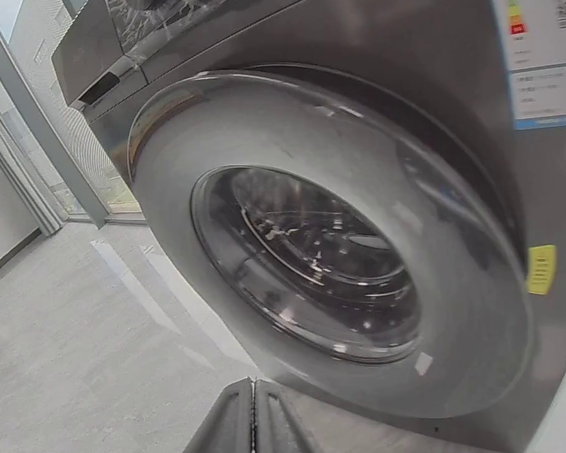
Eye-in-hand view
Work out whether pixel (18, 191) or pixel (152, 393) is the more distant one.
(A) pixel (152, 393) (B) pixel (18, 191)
(B)
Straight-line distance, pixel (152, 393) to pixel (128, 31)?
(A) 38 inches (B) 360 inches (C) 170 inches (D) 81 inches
(A)
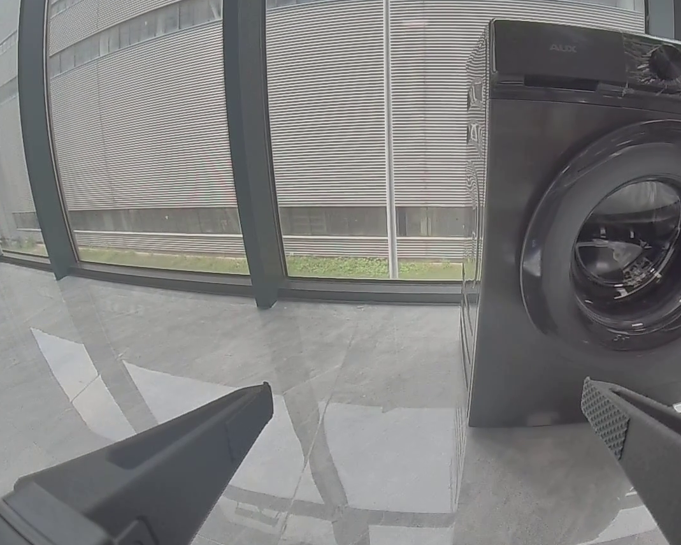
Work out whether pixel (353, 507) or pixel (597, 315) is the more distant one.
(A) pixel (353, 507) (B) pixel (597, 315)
(A)
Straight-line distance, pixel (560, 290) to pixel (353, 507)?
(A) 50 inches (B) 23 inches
(B)
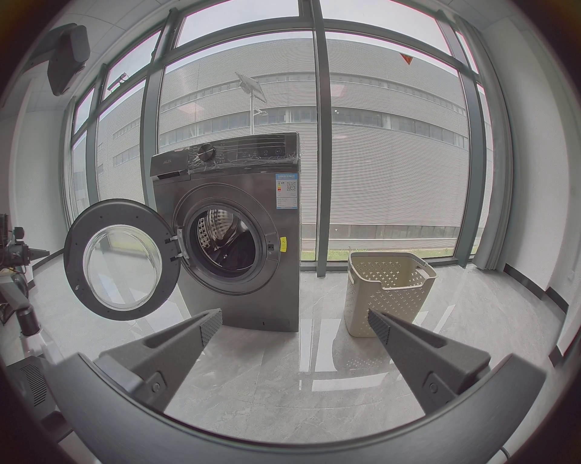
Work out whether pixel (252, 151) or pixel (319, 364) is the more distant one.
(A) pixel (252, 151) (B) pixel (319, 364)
(B)
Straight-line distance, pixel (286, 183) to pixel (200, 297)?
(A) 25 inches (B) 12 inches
(A)
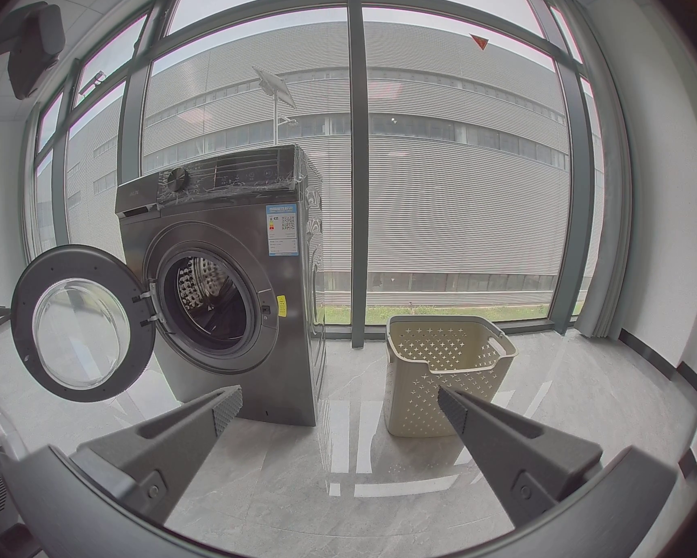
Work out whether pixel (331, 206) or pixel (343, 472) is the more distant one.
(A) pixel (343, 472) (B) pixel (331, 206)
(B)
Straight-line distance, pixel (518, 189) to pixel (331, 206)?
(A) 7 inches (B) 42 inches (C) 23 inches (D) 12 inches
(B)
